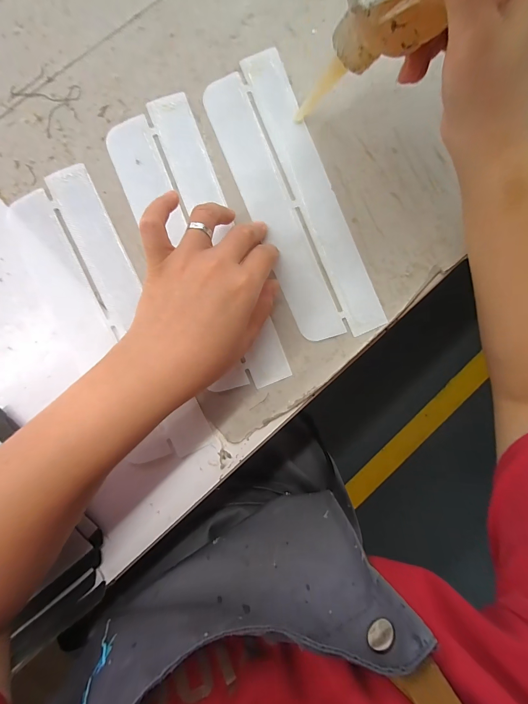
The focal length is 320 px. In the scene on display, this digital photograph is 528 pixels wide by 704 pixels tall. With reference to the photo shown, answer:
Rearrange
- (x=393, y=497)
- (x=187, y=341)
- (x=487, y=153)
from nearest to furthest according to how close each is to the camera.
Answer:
(x=187, y=341), (x=487, y=153), (x=393, y=497)

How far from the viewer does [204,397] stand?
24.8cm

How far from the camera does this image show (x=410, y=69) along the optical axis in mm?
199

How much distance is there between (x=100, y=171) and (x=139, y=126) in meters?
0.044

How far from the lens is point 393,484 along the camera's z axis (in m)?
1.096

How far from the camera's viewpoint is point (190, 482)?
0.248 m

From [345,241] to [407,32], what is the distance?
0.390 ft

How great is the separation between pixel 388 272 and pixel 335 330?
0.065 meters

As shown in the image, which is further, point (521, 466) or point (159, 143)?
point (159, 143)

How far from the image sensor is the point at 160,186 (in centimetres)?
24.0

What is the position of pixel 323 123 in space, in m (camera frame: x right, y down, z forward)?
(0.047, -0.180, 0.247)

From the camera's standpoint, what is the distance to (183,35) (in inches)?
9.30

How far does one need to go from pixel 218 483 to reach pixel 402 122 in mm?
326

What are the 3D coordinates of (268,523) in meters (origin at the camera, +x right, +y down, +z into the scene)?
(0.004, 0.130, 0.238)

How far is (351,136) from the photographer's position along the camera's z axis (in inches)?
9.85

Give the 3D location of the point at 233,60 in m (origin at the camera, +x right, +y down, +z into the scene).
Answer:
(-0.023, -0.223, 0.241)

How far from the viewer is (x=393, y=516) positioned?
3.547 feet

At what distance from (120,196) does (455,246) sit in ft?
0.885

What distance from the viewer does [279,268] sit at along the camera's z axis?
0.251 metres

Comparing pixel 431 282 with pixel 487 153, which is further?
pixel 431 282

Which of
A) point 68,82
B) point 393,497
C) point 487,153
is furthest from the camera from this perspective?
point 393,497

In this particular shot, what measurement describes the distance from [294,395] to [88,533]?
18.5 centimetres

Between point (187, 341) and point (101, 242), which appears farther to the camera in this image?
point (101, 242)
